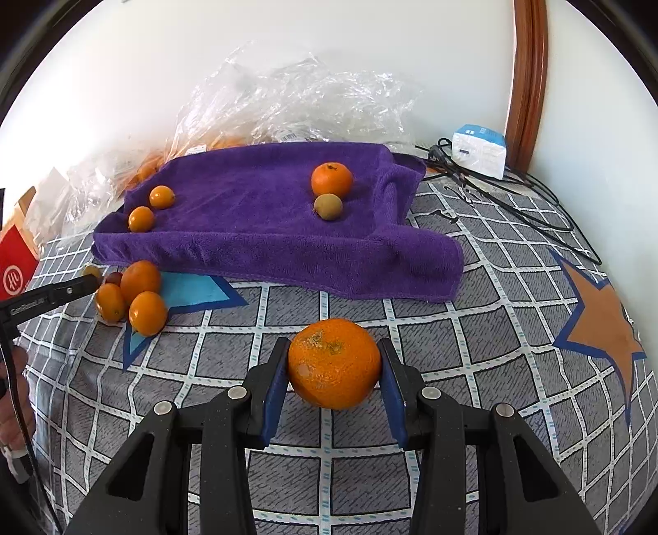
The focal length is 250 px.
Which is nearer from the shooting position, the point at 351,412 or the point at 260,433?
the point at 260,433

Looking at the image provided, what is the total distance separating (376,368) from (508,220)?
0.255m

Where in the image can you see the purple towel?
[267, 231]

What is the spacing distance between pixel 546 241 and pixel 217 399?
32.1cm

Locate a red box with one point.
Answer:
(16, 263)

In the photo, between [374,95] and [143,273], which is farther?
[374,95]

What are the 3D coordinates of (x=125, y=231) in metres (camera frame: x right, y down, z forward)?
(-0.259, -0.060, 0.232)

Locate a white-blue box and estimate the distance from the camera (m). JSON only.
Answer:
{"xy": [479, 150], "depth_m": 0.297}

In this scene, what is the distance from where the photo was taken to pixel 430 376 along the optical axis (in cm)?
12.9

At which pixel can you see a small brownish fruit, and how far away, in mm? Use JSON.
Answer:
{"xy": [329, 205], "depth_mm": 213}

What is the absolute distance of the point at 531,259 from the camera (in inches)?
7.31

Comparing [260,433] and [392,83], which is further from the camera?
[392,83]

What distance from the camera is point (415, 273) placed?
15.7 cm

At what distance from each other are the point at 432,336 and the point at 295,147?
0.927 feet

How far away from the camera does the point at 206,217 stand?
0.790 feet

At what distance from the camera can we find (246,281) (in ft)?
0.606

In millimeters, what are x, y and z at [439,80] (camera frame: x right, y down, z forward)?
(201, -381, 342)

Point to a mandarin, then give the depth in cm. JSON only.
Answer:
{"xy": [332, 178], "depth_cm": 22.6}

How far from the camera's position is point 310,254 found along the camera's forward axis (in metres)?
0.161

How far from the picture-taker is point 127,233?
0.180 m

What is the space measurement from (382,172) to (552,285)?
19.2 centimetres

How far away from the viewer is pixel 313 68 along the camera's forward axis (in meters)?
0.322
